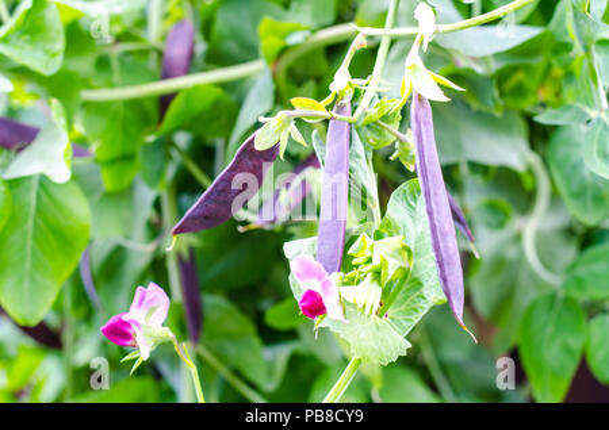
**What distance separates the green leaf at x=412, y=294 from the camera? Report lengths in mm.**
281 mm.

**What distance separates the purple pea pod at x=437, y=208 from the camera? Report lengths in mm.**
259 mm.

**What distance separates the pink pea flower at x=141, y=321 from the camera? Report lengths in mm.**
286 mm.

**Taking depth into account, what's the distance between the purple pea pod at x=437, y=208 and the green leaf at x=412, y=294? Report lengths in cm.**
3.5 cm.

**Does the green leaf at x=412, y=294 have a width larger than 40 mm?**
Yes.

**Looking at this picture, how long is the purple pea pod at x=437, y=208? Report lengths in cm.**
7.1 cm.

